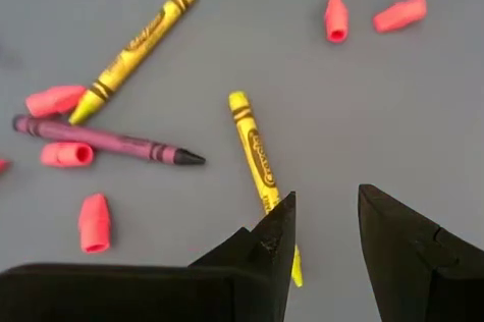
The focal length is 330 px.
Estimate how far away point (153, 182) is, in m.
0.15
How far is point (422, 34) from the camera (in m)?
0.18
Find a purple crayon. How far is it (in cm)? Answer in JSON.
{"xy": [53, 129], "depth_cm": 15.2}
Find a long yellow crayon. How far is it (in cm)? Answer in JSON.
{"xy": [114, 75], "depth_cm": 16.0}
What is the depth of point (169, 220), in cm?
15.0
